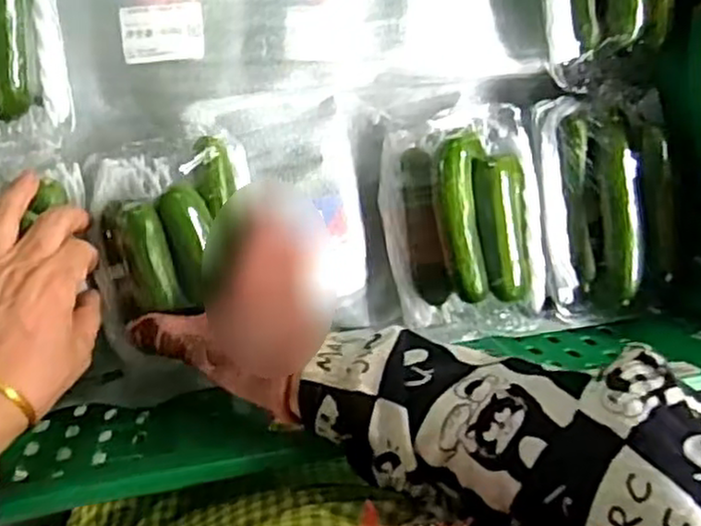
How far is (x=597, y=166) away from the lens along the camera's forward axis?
1.846ft

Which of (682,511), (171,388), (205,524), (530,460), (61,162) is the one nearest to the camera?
(682,511)

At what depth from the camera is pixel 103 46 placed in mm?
524

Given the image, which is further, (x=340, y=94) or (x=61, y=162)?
(x=340, y=94)

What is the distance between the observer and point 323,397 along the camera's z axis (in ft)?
1.332

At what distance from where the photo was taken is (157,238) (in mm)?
479

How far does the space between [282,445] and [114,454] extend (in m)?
0.116

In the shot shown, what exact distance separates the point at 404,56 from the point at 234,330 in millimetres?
260

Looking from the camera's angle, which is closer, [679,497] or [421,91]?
[679,497]

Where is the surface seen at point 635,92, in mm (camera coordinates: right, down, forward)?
(238, -144, 592)

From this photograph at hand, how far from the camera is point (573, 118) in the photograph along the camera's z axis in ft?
1.856

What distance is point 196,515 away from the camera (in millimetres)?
449

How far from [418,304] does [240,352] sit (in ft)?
0.610

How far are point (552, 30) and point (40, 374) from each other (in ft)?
1.401

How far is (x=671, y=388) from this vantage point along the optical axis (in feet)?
1.080

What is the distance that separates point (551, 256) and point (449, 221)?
4.22 inches

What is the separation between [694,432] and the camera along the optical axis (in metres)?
0.317

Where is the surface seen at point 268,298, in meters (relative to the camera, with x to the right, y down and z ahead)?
(-0.050, 0.020, 0.438)

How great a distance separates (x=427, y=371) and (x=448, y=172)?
0.180 m

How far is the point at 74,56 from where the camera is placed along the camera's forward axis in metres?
0.528

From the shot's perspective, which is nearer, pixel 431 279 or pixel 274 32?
pixel 274 32

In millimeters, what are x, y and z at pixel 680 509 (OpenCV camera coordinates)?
(123, 91, 289)

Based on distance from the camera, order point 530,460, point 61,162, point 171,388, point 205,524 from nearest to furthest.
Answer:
point 530,460 < point 205,524 < point 61,162 < point 171,388
